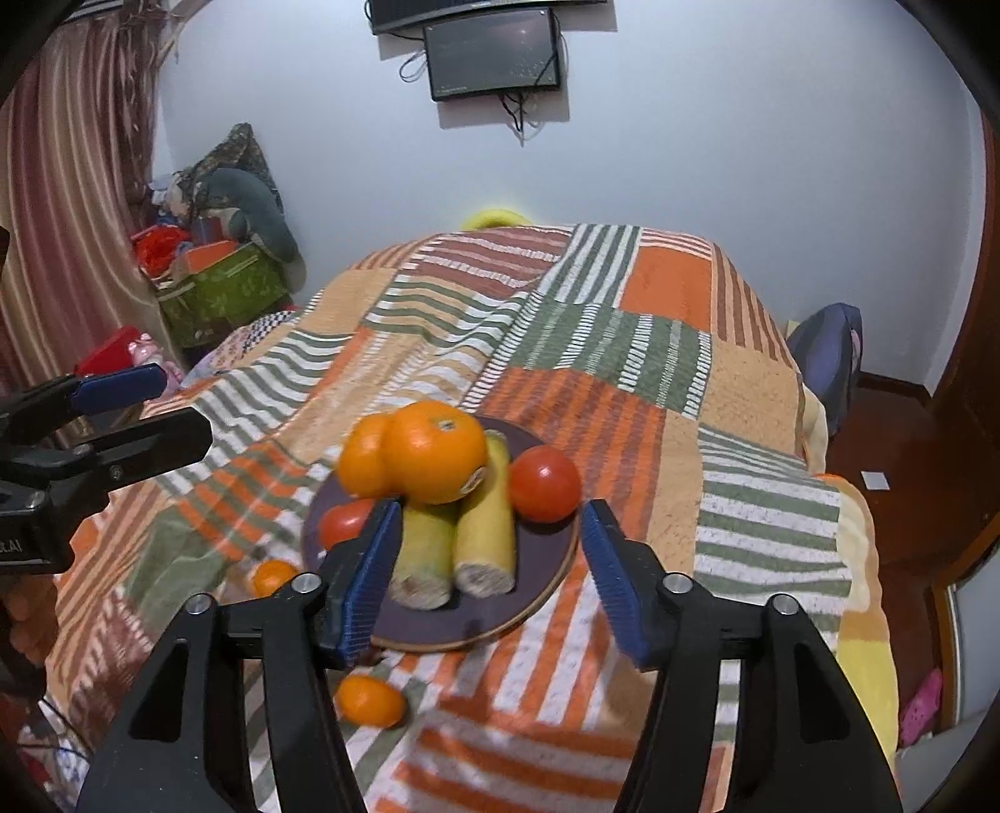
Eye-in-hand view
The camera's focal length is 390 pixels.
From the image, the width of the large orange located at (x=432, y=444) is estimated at 6 centimeters.
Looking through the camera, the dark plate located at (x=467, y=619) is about 19 centimeters away.
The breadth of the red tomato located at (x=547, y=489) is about 4 centimeters.
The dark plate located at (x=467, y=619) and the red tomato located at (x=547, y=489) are 9 centimeters apart.
